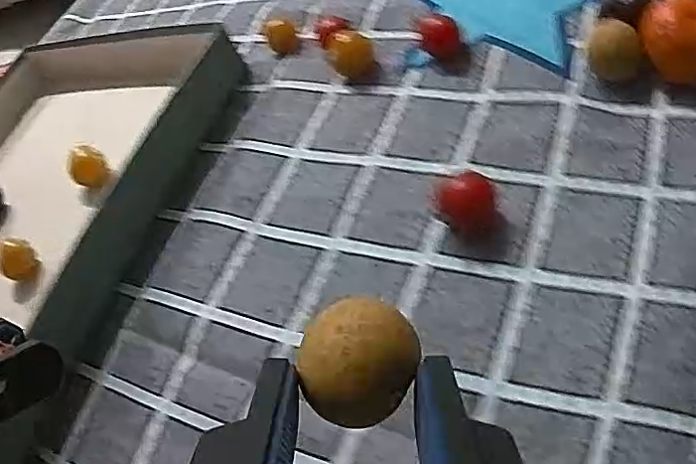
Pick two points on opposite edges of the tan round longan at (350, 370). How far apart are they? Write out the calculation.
Real size ≈ 2.8 cm
Opposite edges: (326, 420), (385, 301)
Size in the image = sqrt((385 - 326)^2 + (420 - 301)^2) = 133 px
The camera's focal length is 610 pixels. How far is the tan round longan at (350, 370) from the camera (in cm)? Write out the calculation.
Distance from the camera = focal length * real size / size in the image = 610 * 2.8 / 133 = 12.8 cm
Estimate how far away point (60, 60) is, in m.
0.396
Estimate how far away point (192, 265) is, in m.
0.262
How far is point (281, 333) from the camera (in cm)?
22.8
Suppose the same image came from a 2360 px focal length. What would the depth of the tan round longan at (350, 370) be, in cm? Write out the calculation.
Distance from the camera = focal length * real size / size in the image = 2360 * 2.8 / 133 = 49.7 cm
